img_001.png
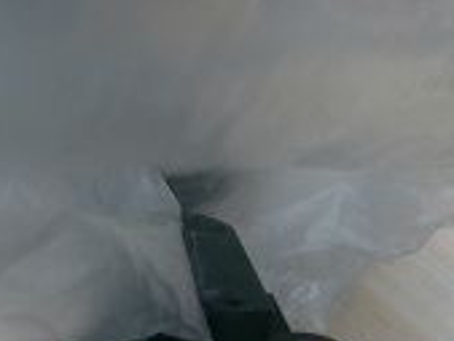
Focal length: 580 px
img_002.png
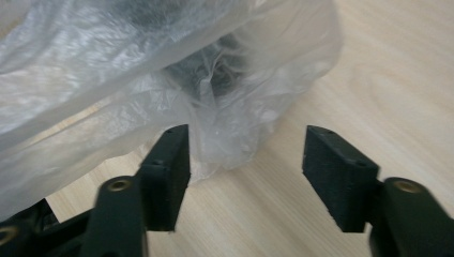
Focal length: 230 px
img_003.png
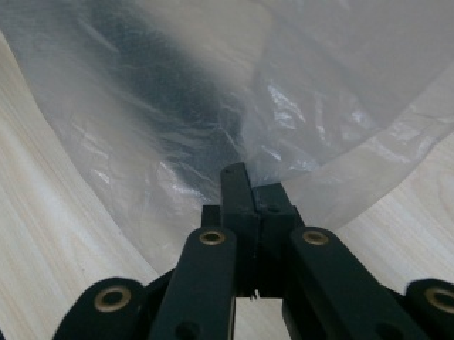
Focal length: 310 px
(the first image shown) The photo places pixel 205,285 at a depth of 8.5 cm.
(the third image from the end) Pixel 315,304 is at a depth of 16.6 cm.
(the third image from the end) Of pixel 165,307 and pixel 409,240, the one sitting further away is pixel 409,240.
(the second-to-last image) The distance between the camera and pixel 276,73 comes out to 18.0 cm.
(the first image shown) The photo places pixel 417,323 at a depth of 16.8 cm.
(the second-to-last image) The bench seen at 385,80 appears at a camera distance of 17.2 cm.
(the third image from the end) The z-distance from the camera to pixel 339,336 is 16.8 cm.
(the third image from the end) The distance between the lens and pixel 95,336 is 8.0 cm.
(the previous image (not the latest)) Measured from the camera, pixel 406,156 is 15.7 cm away.
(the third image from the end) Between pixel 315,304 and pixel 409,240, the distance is 3.1 cm.
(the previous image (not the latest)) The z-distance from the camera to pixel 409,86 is 16.8 cm.
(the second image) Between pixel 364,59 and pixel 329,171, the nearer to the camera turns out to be pixel 329,171.
